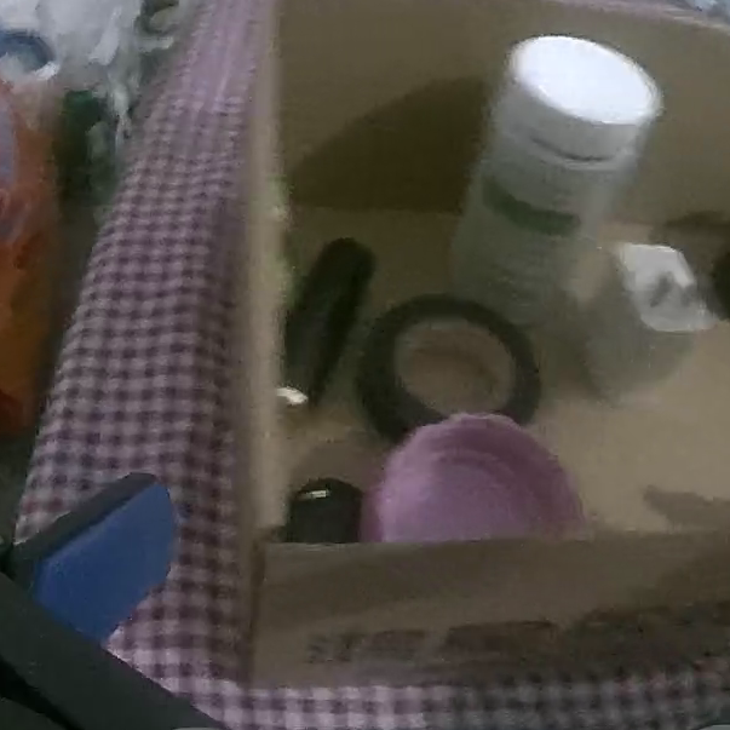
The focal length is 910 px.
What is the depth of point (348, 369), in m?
0.325
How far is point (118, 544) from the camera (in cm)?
11.2
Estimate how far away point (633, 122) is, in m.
0.296
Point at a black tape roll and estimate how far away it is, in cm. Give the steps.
Pixel: (477, 337)
Endpoints: (356, 373), (533, 353)
Size in the image = √((533 − 356)² + (373 − 353)²) = 178 px
Actual size ≈ 6.6 cm
Distance from the camera = focal length × actual size / size in the image = 910 × 6.6 / 178 = 33.7 cm
